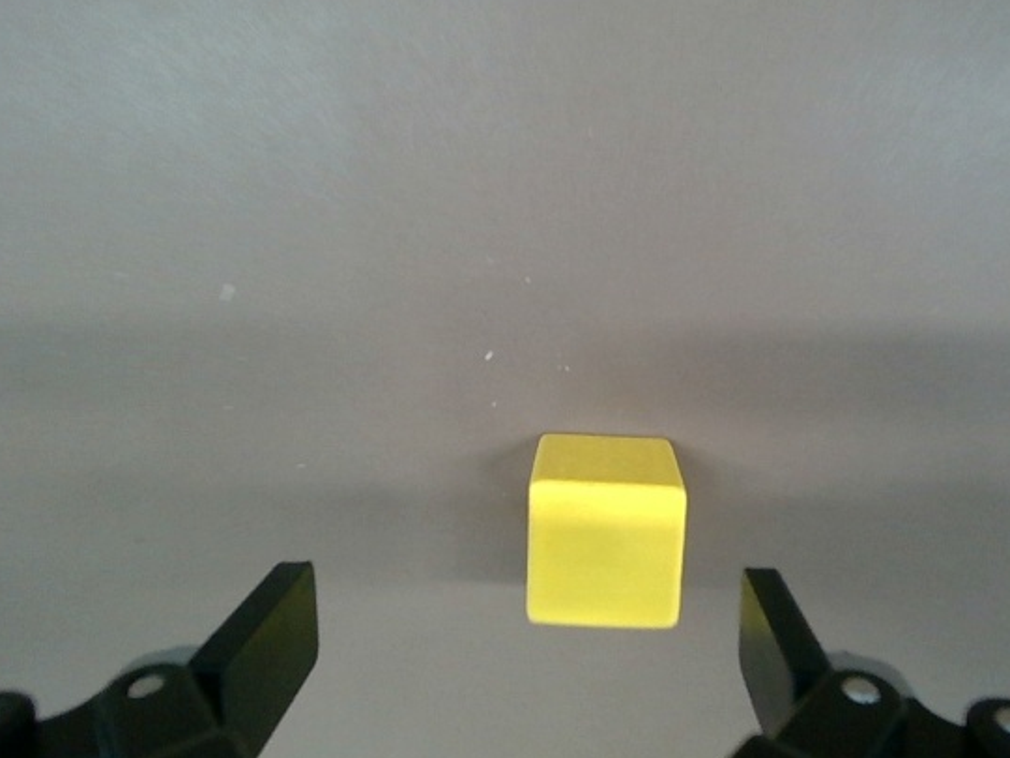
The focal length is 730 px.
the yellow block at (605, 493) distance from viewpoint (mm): 221
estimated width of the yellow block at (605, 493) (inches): 2
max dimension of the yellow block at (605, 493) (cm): 7
